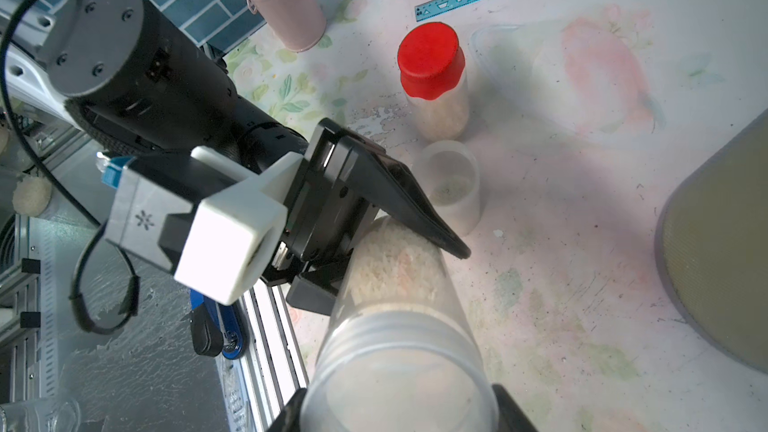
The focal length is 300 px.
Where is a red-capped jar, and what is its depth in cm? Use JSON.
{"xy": [430, 58], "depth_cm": 31.3}
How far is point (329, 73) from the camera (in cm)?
52.4
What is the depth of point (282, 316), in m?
0.441
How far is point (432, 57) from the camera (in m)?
0.313
